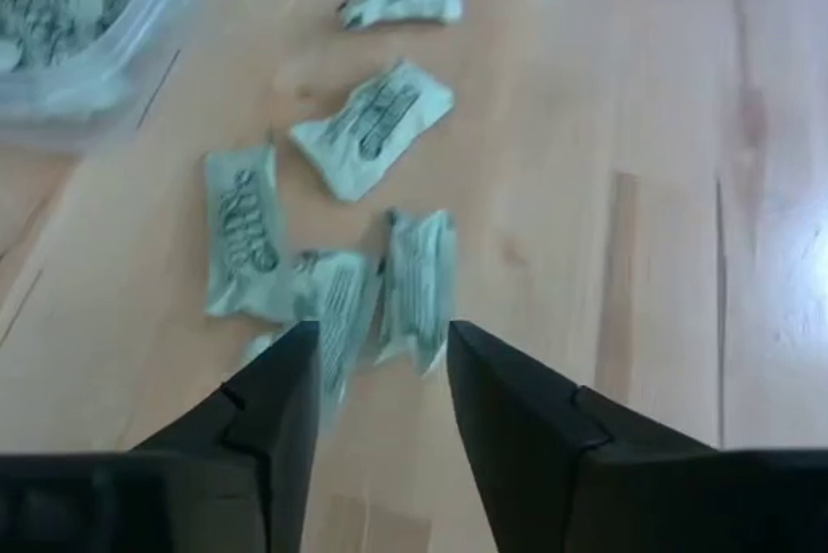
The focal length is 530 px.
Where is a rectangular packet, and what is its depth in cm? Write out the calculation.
Pixel: (250, 270)
Edges: (210, 237), (284, 232)
Size in the image = sqrt((284 - 210)**2 + (237 - 232)**2) = 74 px
True size ~ 2.2 cm
Distance from the camera = focal length * true size / size in the image = 530 * 2.2 / 74 = 15.8 cm
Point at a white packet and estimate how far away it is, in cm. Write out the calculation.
Pixel: (355, 142)
Edges: (353, 91), (401, 153)
Size in the image = sqrt((401 - 353)**2 + (153 - 91)**2) = 78 px
True size ~ 2.8 cm
Distance from the camera = focal length * true size / size in the image = 530 * 2.8 / 78 = 19.0 cm
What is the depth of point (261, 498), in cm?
6.2
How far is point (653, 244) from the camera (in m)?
0.188
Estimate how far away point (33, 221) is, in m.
0.156
